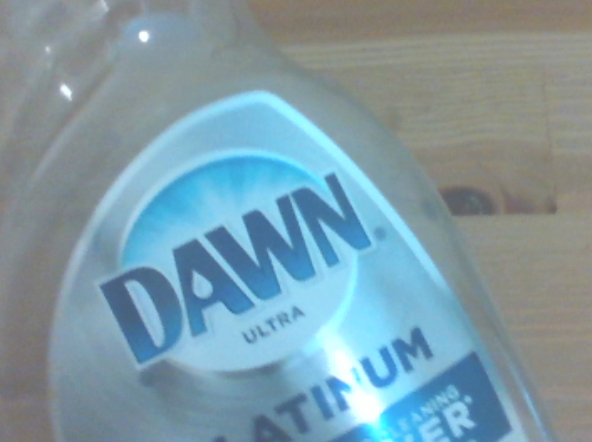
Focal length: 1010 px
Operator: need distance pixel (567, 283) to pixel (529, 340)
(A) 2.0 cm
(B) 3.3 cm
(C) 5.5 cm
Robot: (A) 2.0 cm
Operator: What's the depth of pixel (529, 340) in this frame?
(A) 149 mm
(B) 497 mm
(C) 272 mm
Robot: (C) 272 mm
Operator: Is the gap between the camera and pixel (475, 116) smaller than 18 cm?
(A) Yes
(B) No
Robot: (B) No
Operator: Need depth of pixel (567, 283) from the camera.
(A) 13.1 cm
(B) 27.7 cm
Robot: (B) 27.7 cm
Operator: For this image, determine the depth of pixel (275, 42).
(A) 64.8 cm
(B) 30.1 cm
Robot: (B) 30.1 cm
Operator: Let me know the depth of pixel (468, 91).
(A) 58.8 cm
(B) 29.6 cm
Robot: (B) 29.6 cm
